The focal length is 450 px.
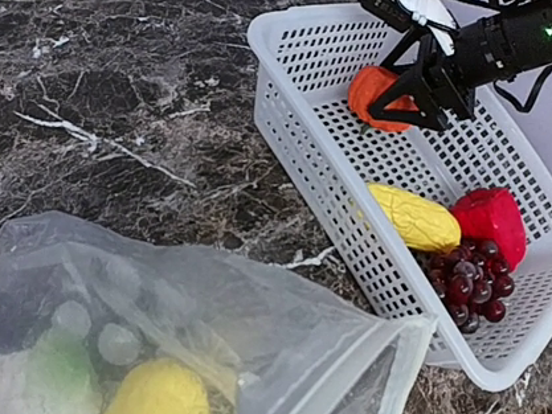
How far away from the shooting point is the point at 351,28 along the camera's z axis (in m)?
0.429

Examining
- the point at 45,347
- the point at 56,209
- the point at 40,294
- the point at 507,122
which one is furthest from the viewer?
the point at 507,122

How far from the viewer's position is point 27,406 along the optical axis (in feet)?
0.650

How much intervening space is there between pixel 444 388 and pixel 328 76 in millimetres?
332

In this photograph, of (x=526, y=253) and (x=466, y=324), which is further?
(x=526, y=253)

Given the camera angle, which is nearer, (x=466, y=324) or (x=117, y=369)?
(x=117, y=369)

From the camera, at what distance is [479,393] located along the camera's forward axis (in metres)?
0.394

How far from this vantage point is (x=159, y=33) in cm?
44.5

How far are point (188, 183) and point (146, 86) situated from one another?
4.30 inches

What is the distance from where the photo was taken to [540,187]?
42.9cm

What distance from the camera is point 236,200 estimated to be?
1.268 feet

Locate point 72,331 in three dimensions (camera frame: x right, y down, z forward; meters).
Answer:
(-0.115, 0.072, 0.235)

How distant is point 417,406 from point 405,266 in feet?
0.524

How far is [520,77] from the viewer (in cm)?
65.1

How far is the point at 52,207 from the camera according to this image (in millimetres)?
316

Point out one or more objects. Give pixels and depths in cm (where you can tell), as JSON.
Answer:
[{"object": "bag", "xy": [160, 320]}, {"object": "bench", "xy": [28, 109], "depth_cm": 34.5}, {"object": "basket", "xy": [286, 109], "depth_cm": 34.9}]

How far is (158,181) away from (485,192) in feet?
1.053

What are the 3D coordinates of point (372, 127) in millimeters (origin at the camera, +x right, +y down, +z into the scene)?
(106, -86, 485)
